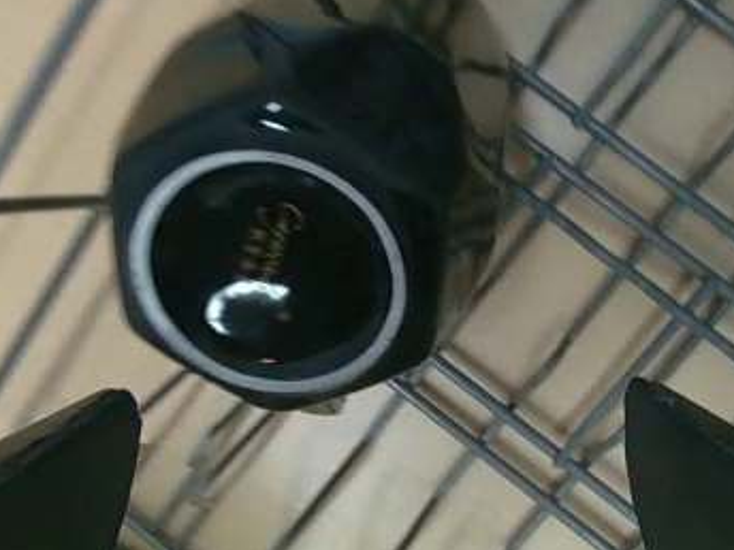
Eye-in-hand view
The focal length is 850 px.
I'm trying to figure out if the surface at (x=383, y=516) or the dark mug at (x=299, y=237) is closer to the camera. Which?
dark mug at (x=299, y=237)
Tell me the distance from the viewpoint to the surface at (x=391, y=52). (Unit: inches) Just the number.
6.0
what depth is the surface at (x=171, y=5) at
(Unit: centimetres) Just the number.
27.4
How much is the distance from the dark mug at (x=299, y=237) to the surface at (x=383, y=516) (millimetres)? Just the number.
161
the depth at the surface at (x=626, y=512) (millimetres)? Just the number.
251
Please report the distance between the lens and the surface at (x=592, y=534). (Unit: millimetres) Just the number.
257
